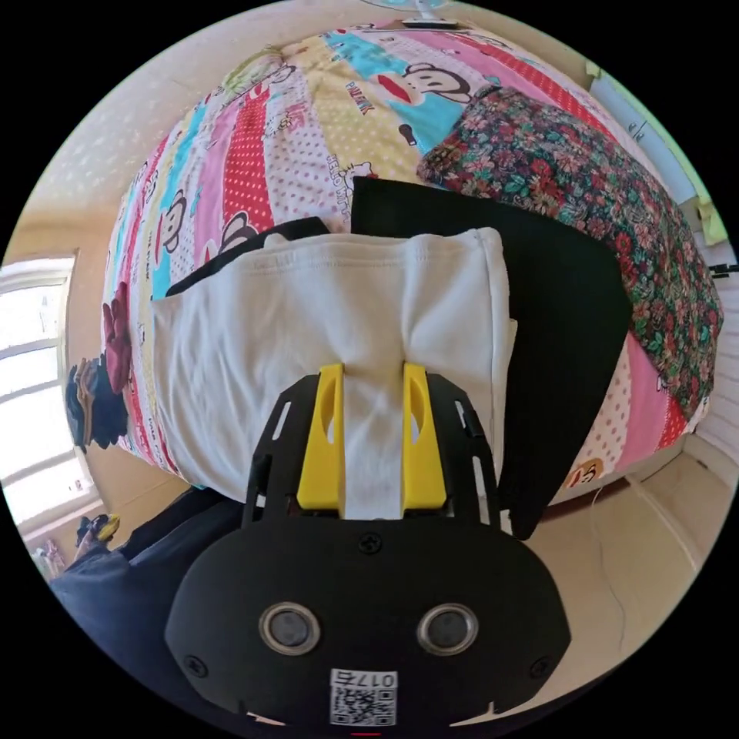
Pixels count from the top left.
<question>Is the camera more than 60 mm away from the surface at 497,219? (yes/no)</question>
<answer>yes</answer>
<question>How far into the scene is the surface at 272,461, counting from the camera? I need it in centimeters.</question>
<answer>I'd estimate 7.1 cm.</answer>
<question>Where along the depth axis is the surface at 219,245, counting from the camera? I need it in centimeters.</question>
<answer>I'd estimate 25.9 cm.</answer>
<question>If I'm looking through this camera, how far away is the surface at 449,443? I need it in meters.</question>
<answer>0.076 m from the camera.</answer>
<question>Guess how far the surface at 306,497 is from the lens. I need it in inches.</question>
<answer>It's about 2.4 in away.</answer>
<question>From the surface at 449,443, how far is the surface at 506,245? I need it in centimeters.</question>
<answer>16.2 cm or so.</answer>
